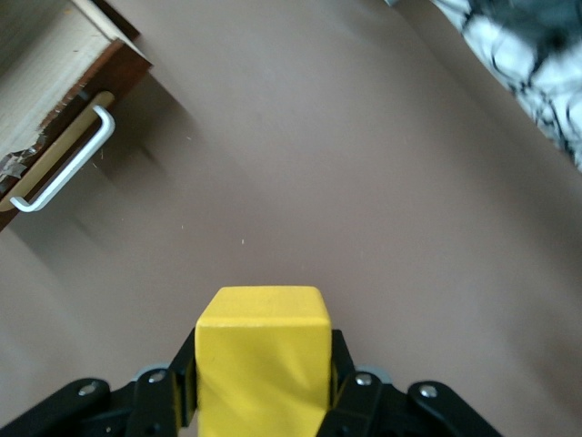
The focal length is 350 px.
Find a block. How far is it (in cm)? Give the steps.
Location: (264, 337)
Edge pixels: (196, 361), (330, 361)
Apparent span = 330 - 196 = 134 px
True span ≈ 5.0 cm
Depth = focal length · true span / apparent span = 350 · 5.0 / 134 = 13.1 cm
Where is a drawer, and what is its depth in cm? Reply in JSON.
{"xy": [67, 61], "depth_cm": 45.3}
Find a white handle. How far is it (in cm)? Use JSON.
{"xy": [107, 123], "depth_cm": 42.4}
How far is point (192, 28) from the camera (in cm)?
55.5
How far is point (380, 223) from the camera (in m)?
0.554
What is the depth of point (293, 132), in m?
0.555
